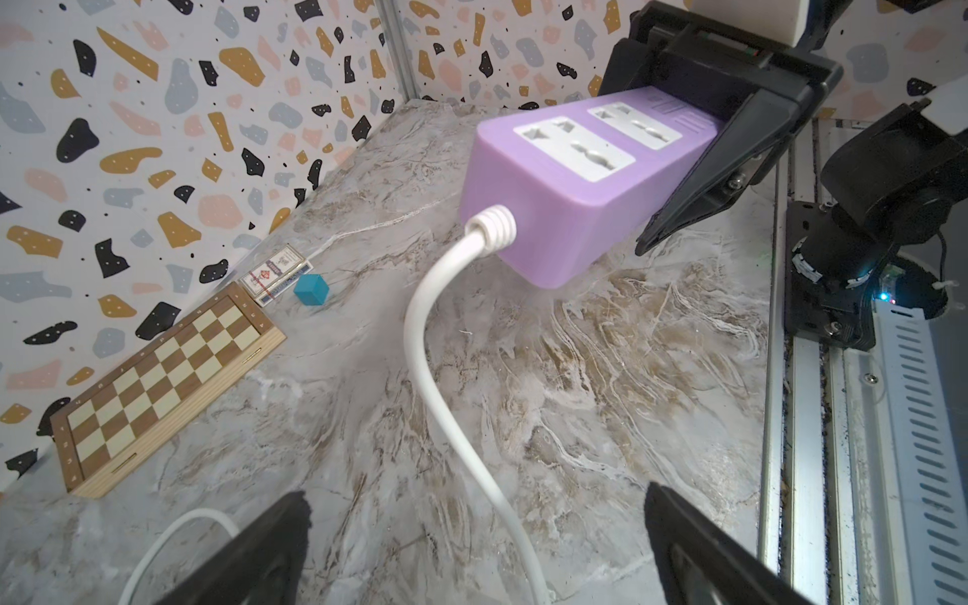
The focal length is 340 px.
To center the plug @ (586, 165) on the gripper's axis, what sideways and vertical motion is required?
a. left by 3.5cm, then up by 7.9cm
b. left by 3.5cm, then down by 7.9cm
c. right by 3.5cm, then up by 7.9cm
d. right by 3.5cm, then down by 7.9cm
c
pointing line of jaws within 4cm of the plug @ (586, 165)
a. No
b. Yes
a
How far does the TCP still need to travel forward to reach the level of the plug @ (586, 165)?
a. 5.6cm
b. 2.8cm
a
